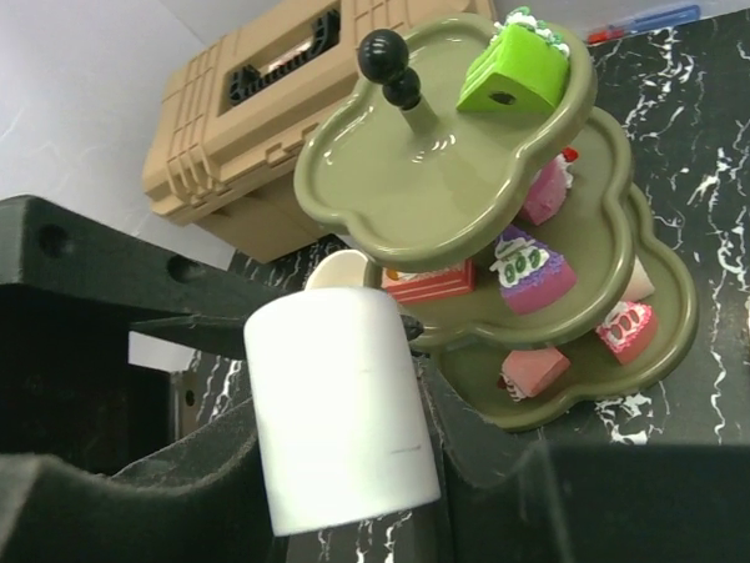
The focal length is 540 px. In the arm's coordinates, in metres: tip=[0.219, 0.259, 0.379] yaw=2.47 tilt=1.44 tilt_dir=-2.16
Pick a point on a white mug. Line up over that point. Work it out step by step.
White mug: at (345, 440)
Going straight down, the gripper lands at: (635, 531)
Error right in the picture: about 0.031 m (measured in the arm's xy plane; from this camera angle, the point appears left of the landing spot)
Error up in the picture: about -0.038 m (measured in the arm's xy plane; from this camera angle, the point appears above the landing spot)
Picture right, in the arm's axes = (cos(yaw), sin(yaw)) = (cos(2.47), sin(2.47)) = (-0.783, 0.622)
Picture up, in the arm's axes = (-sin(yaw), cos(yaw)) = (-0.622, -0.783)
Move = error right * picture right + error up * picture up = 0.031 * (-0.783, 0.622) + (-0.038) * (-0.622, -0.783) = (-0.001, 0.049) m
New position = tip + move = (0.219, 0.259) + (-0.001, 0.049) = (0.218, 0.308) m
Distance to move = sqrt((-0.001)^2 + 0.049^2) = 0.049 m
Lined up before moving (within 0.02 m)? 0.049 >= 0.02, so no
